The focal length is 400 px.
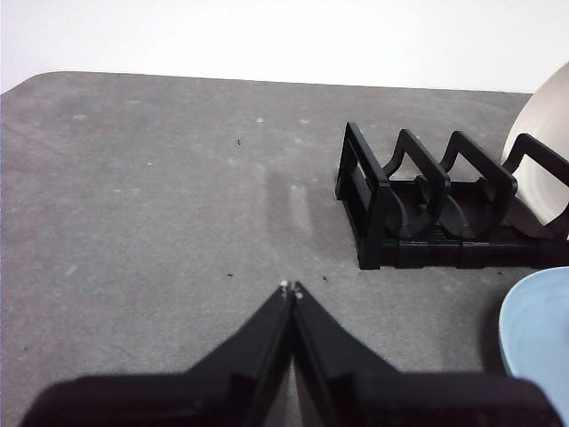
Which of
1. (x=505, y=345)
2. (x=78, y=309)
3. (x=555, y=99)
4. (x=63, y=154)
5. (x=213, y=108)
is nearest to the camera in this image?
(x=505, y=345)

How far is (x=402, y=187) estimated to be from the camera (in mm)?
404

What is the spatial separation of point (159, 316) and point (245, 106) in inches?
16.50

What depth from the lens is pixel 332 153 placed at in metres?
0.494

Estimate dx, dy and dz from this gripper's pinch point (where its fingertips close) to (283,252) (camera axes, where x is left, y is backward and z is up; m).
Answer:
(0.006, -0.196, -0.004)

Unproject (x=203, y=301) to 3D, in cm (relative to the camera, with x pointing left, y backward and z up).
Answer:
(6.0, -27.7, -6.0)

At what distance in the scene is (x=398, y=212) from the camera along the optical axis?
1.127 feet

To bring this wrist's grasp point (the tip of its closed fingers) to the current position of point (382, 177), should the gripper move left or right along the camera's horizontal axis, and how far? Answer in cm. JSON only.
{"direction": "right", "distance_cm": 6.6}

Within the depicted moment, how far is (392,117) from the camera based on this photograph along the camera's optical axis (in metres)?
0.616

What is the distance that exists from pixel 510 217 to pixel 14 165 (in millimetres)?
485

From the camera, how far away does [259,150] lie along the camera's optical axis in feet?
1.592

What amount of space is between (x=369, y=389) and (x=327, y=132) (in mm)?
514

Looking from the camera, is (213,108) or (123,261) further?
(213,108)

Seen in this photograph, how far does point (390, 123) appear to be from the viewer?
0.597 m

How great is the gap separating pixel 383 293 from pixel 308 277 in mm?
56

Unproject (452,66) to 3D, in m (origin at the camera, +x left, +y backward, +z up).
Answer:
(-0.302, -0.759, 0.276)

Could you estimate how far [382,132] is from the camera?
56.5cm

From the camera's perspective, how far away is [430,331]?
0.271 meters

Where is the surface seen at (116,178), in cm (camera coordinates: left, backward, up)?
(17.4, -40.5, 3.6)

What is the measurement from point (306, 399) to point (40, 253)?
0.282m

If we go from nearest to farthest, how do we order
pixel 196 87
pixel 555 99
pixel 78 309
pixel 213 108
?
pixel 78 309 < pixel 555 99 < pixel 213 108 < pixel 196 87

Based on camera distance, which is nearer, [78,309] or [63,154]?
[78,309]

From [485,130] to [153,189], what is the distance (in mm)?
481

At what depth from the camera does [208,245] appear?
0.328 metres

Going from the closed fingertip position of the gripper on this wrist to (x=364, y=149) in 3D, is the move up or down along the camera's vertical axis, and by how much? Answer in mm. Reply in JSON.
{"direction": "up", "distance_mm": 80}

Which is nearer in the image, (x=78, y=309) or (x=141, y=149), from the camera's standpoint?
(x=78, y=309)

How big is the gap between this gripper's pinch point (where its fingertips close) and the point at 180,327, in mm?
150
